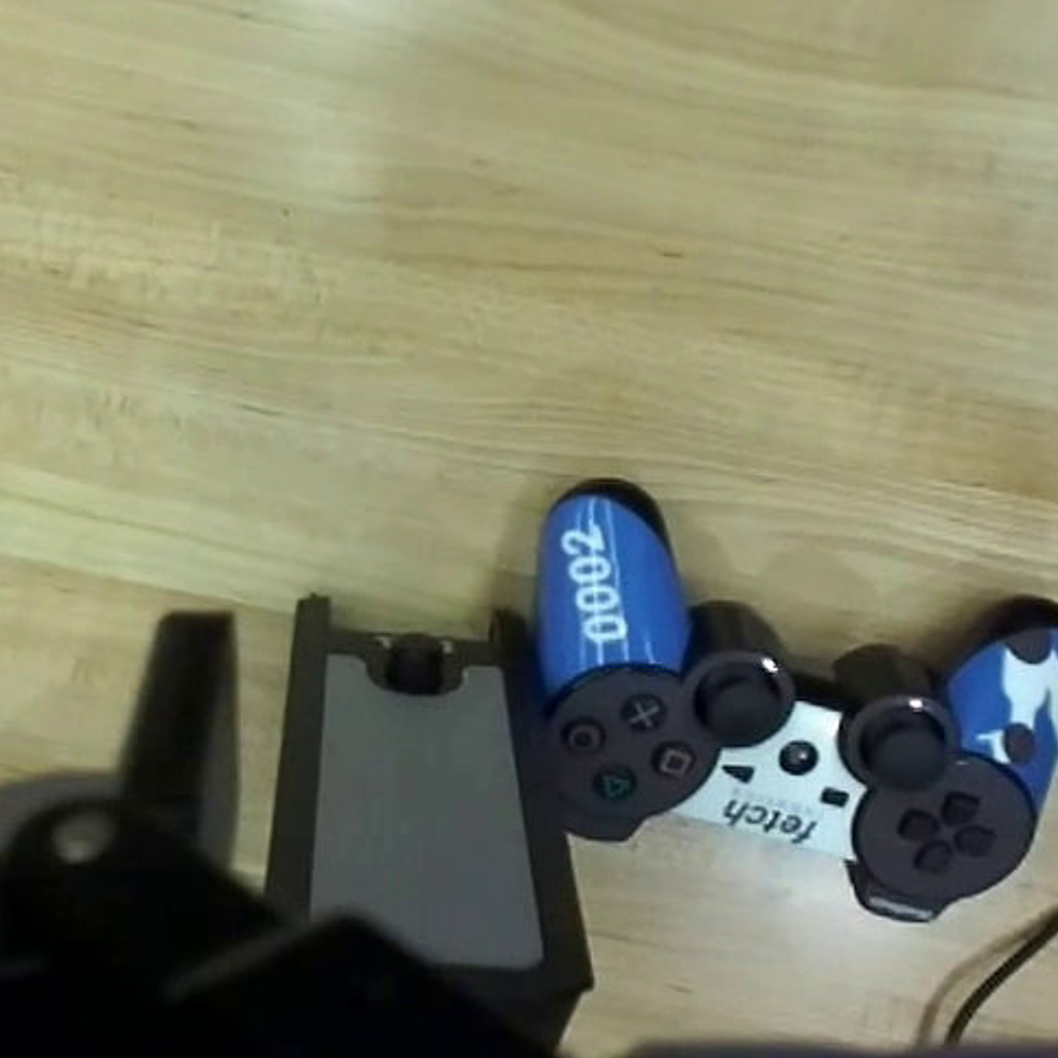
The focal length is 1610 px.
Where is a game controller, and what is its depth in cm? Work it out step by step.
Location: (875, 761)
Opposite edges: (538, 641), (1050, 784)
Size in the image = √((1050 - 538)² + (784 - 641)²) = 532 px
Physical size ≈ 14.2 cm
Depth = focal length · physical size / size in the image = 1610 · 14.2 / 532 = 43.0 cm
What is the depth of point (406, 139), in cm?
43.1
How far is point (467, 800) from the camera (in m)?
0.360
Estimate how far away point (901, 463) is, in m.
0.453
